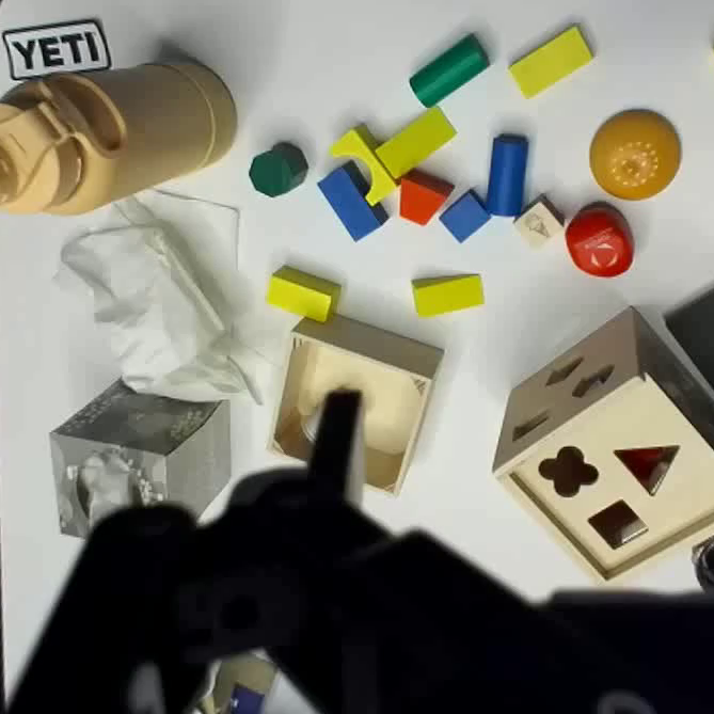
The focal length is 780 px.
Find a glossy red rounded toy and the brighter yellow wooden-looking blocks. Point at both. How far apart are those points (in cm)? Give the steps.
Glossy red rounded toy: at (600, 241), depth ≈ 62.5 cm
Brighter yellow wooden-looking blocks: at (552, 61), depth ≈ 59.9 cm
Difference across the image ≈ 14.1 cm
Depth difference = 62.5 − 59.9 = 2.6 cm
Total distance = √(difference across the image² + depth difference²) = √(14.1² + 2.6²) = 14.3 cm
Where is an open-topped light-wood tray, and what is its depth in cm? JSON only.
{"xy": [376, 344], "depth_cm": 70.7}
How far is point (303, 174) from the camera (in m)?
0.672
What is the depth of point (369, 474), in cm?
74.4
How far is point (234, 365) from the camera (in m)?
0.764
